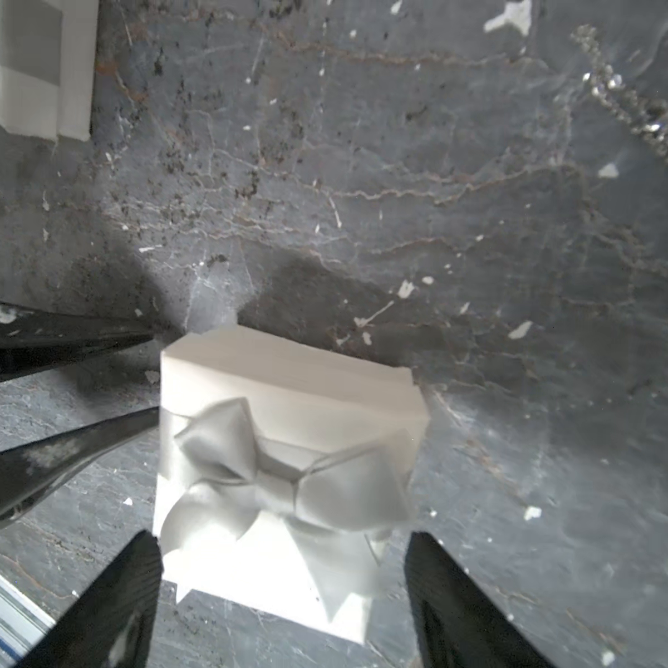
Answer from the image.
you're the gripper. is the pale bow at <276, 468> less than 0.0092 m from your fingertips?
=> Nope
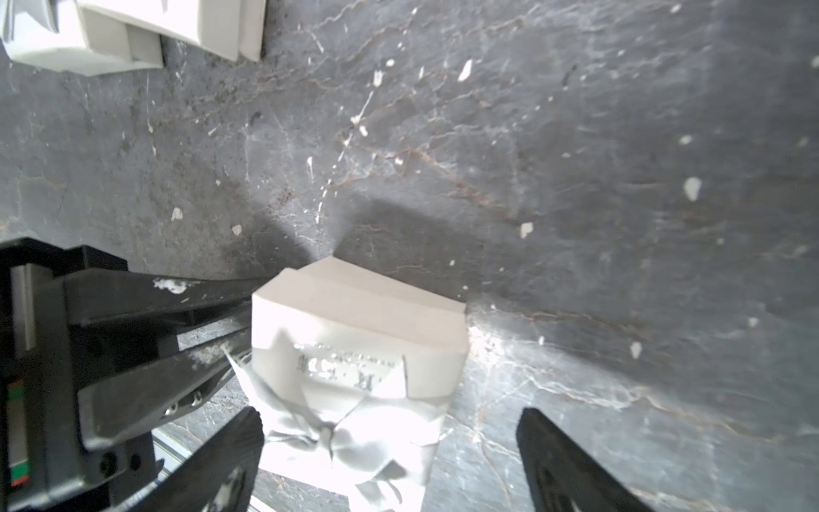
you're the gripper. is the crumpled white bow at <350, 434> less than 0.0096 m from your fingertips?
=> Nope
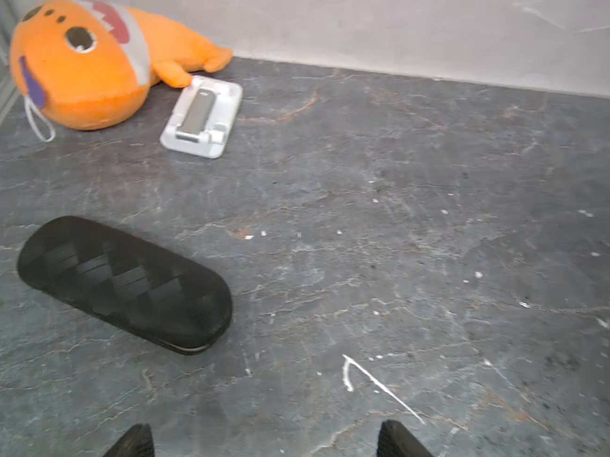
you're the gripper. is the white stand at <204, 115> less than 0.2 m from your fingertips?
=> Nope
